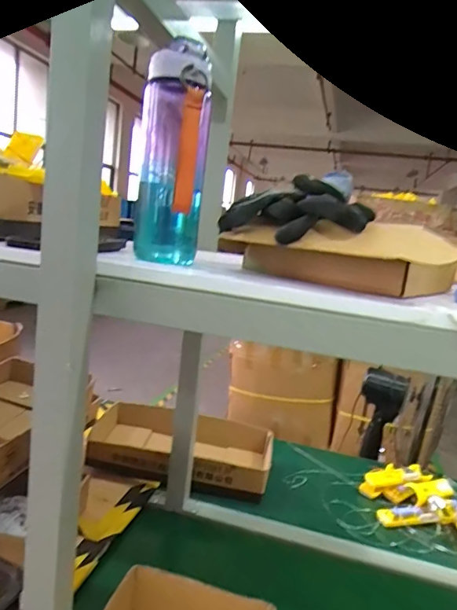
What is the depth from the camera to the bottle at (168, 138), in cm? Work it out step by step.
Edge pixels: (182, 37), (166, 264)
Physical span across the view ≈ 25.4 cm
Apparent span = √((182 - 166)² + (264 - 37)²) = 228 px
Focal length ≈ 450 px
Depth = focal length · physical span / apparent span = 450 · 25.4 / 228 = 50.1 cm
